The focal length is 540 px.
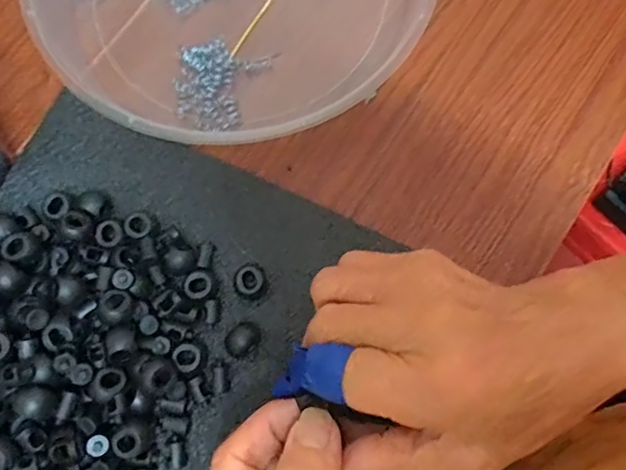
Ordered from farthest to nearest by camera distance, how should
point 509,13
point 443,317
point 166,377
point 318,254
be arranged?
point 509,13 → point 318,254 → point 166,377 → point 443,317

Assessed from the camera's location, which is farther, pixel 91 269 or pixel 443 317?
pixel 91 269

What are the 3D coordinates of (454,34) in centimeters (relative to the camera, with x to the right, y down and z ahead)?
(8.6, -12.2, 32.6)

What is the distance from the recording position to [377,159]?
31.1 cm

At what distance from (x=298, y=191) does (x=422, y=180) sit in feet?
0.23

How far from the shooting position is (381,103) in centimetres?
31.7

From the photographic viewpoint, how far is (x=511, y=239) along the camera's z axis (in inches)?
11.66

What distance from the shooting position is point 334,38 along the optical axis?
325mm

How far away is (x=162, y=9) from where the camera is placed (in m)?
0.33

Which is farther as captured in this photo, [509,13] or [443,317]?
[509,13]

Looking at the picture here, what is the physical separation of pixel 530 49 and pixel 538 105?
37 millimetres

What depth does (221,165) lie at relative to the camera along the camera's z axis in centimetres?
30.1

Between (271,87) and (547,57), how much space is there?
166mm

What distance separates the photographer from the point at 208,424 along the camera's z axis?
0.886 ft

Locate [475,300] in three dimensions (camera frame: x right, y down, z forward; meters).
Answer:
(0.061, 0.025, 0.202)

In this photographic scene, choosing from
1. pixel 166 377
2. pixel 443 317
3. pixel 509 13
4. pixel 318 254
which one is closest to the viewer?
pixel 443 317

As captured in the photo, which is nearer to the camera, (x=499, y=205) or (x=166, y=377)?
(x=166, y=377)

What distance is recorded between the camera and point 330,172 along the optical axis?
0.31 meters

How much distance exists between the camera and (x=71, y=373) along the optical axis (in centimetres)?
24.4

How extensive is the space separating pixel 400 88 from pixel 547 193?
104 millimetres

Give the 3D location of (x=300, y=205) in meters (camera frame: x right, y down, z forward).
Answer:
(-0.007, -0.016, 0.295)

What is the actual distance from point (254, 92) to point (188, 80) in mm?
39

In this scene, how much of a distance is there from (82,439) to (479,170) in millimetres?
245
